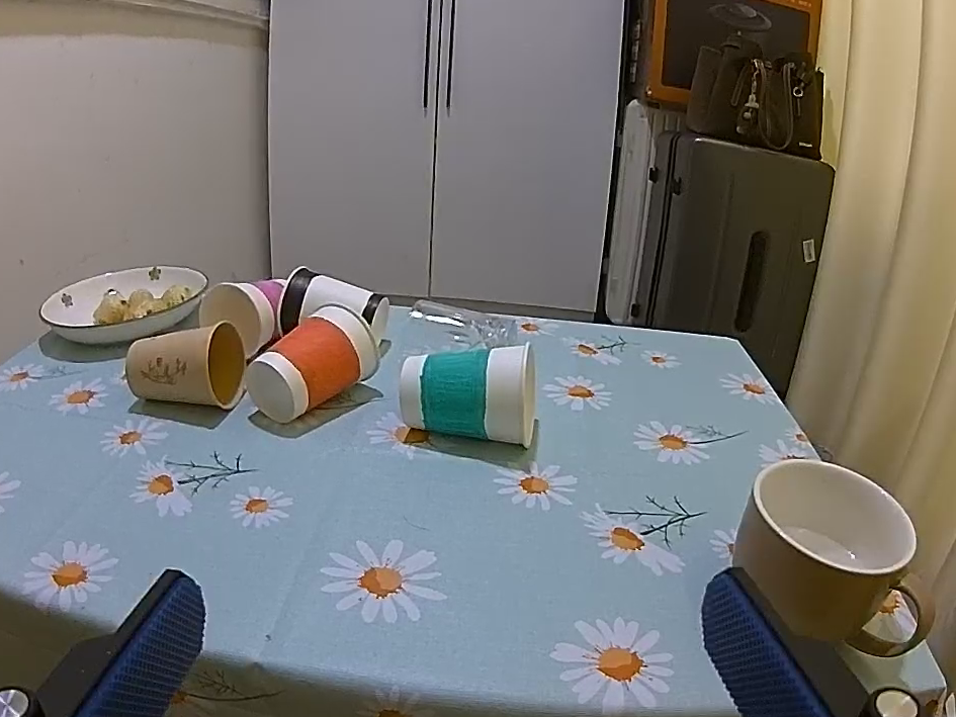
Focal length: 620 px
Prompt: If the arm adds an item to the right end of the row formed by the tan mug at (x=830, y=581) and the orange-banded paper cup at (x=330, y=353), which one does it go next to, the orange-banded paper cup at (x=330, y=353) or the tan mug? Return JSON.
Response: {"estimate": "the tan mug"}

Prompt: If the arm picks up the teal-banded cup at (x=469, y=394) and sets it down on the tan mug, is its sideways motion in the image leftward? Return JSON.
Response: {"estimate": "no"}

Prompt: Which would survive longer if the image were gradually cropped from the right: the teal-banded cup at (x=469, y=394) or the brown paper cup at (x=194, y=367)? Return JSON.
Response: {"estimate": "the brown paper cup"}

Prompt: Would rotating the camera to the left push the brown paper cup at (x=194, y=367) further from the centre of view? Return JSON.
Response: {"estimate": "no"}

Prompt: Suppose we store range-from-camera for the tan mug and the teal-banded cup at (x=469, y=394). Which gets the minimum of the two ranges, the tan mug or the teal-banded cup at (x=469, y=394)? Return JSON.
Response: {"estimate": "the tan mug"}

